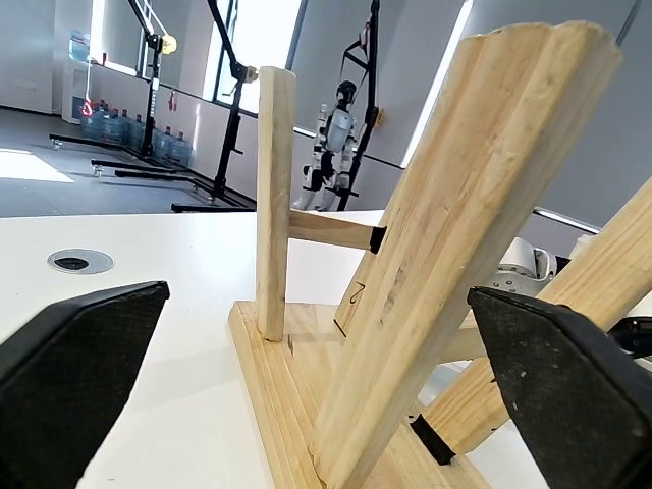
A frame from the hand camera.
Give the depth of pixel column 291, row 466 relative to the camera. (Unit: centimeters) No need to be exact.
~19 cm.
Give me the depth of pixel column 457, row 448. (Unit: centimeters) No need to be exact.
~23 cm.
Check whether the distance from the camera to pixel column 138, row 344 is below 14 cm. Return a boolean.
True
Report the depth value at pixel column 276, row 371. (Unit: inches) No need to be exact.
~10 in.
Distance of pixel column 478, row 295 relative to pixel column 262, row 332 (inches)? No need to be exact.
~9 in.
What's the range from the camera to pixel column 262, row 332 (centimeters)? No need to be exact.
~28 cm.
